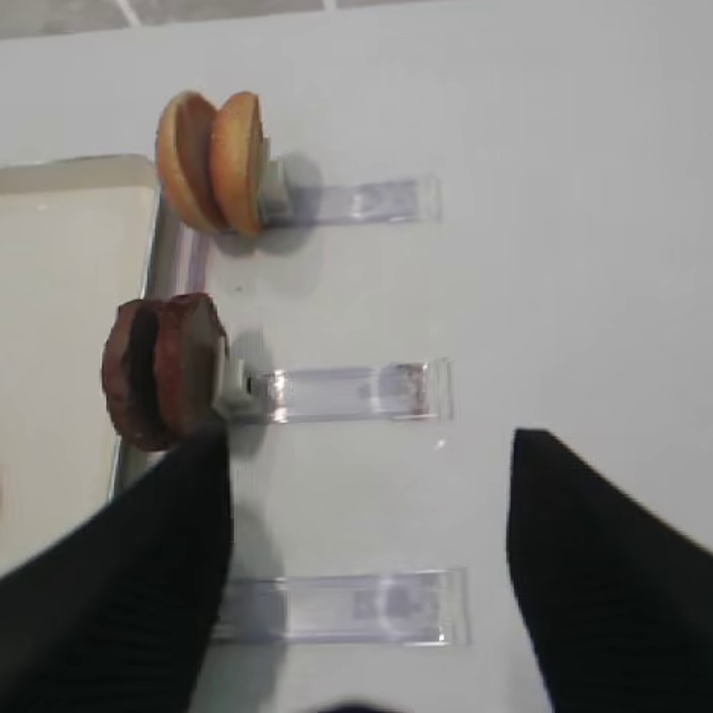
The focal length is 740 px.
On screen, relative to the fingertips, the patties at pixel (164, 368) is higher.
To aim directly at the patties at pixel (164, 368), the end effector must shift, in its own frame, down.
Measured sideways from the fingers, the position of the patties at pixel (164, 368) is 11 cm left.
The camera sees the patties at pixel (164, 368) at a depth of 39 cm.
